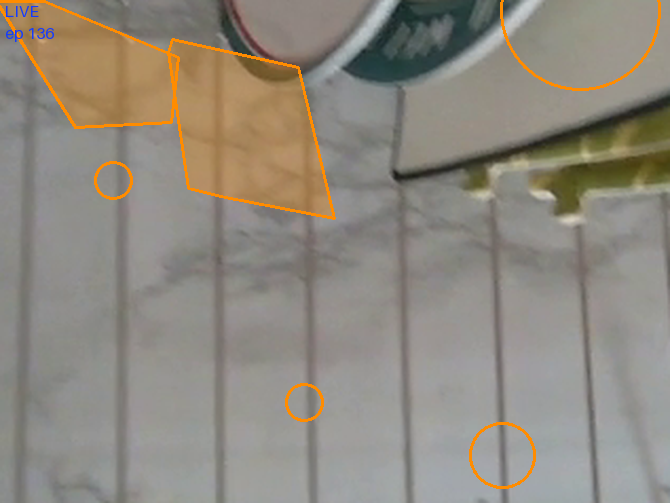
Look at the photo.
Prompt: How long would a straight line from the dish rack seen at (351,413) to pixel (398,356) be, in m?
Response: About 0.025 m, straight-line.

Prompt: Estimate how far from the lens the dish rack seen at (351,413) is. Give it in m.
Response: Looks like 0.291 m.

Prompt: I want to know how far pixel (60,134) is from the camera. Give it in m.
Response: Approximately 0.301 m.

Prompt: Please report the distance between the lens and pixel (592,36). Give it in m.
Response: Roughly 0.200 m.

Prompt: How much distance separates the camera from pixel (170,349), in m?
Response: It's roughly 0.293 m from the lens.

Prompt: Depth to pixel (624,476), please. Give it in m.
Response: That's 0.289 m.

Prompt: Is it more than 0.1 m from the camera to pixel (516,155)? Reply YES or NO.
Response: YES.

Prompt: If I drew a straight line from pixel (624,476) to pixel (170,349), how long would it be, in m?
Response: Roughly 0.165 m.

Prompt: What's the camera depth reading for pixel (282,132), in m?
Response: It's roughly 0.301 m from the lens.

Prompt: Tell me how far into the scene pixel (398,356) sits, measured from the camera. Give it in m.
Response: 0.293 m, roughly.

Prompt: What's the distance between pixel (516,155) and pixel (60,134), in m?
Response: Straight line: 0.166 m.

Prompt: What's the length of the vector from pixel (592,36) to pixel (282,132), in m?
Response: I'd say 0.131 m.

